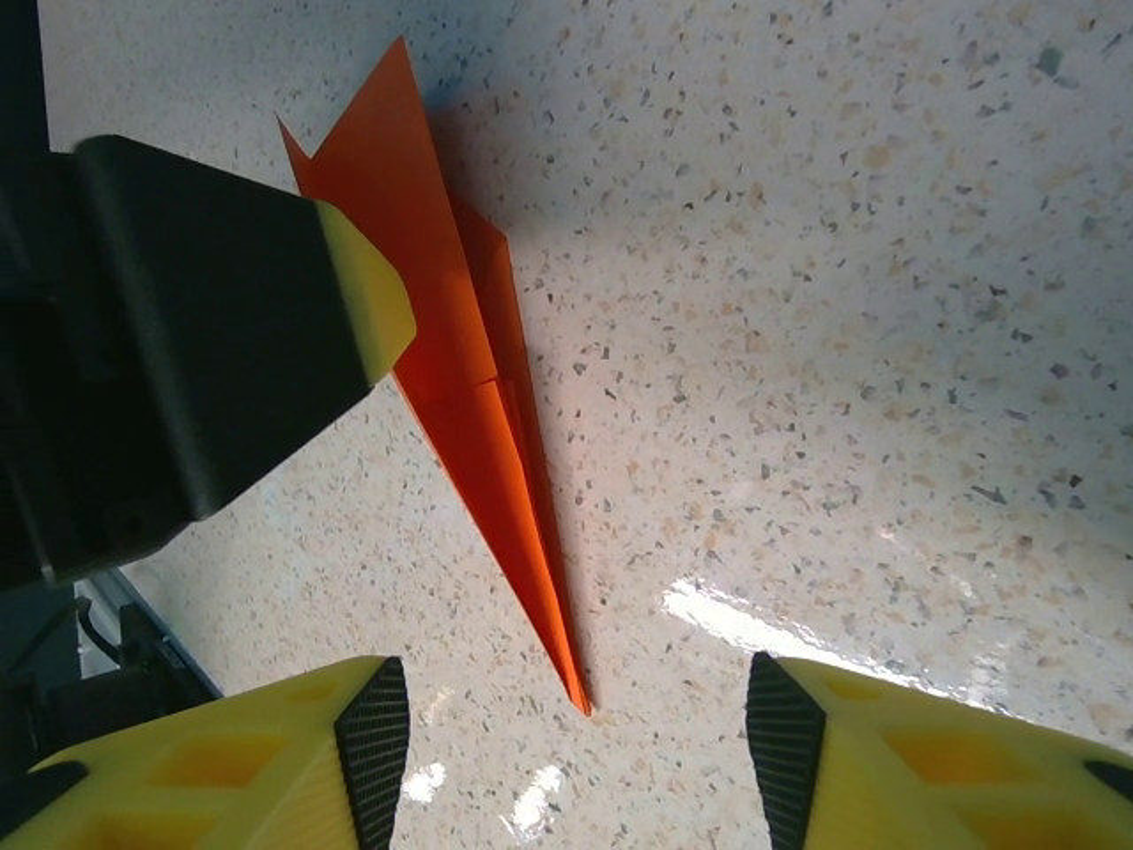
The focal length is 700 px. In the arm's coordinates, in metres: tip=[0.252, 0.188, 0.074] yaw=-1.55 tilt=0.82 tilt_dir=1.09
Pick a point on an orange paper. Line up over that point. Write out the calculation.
Orange paper: pixel (462, 372)
Going straight down, the gripper lands at: (807, 574)
Offset right in the picture ≈ -0.099 m
Offset up in the picture ≈ 0.042 m
Picture right, in the arm's axes = (cos(yaw), sin(yaw)) = (cos(-1.55), sin(-1.55)) = (0.021, -1.000)
Picture up, in the arm's axes = (-sin(yaw), cos(yaw)) = (1.000, 0.021)
Move = offset right × picture right + offset up × picture up = -0.099 × (0.021, -1.000) + 0.042 × (1.000, 0.021) = (0.040, 0.100) m
New position = tip + move = (0.252, 0.188) + (0.040, 0.100) = (0.292, 0.288) m
Length of the move = √(0.040² + 0.100²) = 0.108 m
Lined up before the move (within 0.02 m)? 0.108 ≥ 0.02, so no
